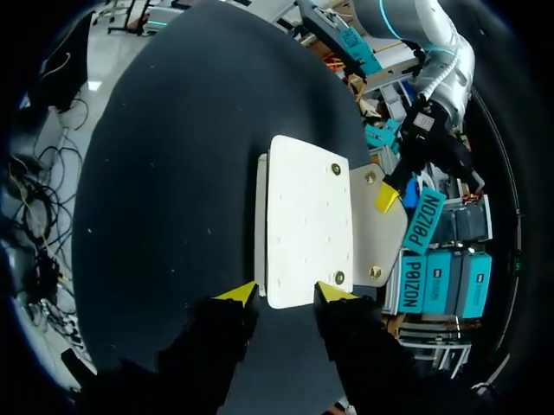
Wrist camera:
Which is farther away in this picture, pixel (144, 165) or pixel (333, 143)? -> Pixel (333, 143).
What's the distance from my viewpoint to pixel (408, 264)? -> ~84.3 centimeters.
Depth reading at pixel (280, 338)? -> ~24.0 centimeters.
